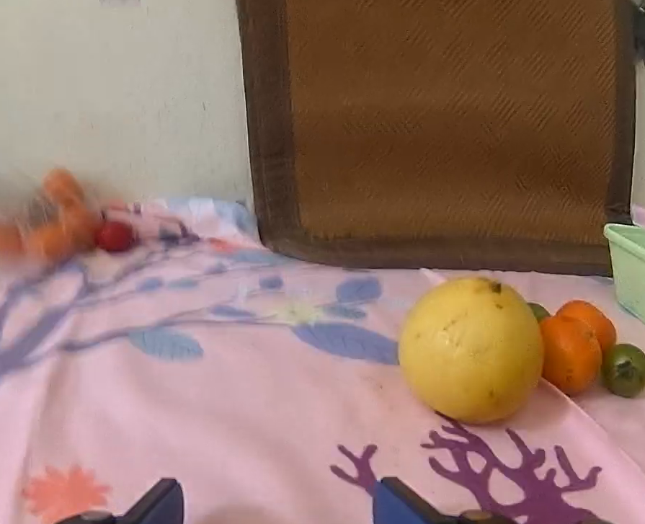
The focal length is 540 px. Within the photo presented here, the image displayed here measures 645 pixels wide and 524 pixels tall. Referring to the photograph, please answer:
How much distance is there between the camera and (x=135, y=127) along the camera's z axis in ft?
1.42

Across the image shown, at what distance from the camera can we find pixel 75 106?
1.354 feet

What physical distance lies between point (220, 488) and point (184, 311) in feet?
0.47

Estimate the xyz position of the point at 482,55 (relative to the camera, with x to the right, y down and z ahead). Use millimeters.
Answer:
(144, -192, 448)

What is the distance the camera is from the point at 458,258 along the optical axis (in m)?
0.42

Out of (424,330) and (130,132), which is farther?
(130,132)

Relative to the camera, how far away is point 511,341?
20.2 centimetres

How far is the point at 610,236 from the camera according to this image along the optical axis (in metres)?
0.37

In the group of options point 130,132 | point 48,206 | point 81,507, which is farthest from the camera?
point 130,132

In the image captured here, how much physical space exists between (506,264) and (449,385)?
0.825 ft

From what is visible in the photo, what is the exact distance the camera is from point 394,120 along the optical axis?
0.46 meters

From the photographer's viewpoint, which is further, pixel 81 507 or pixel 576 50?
pixel 576 50

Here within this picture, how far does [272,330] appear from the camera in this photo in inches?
11.16

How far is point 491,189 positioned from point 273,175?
20.1 cm

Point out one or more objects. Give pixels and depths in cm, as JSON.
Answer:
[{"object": "pomelo", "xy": [472, 350], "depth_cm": 20.1}]

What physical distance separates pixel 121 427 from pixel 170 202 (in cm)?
28.1

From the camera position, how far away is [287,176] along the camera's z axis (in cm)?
46.2

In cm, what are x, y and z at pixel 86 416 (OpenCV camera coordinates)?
(-9.8, 6.1, 20.0)
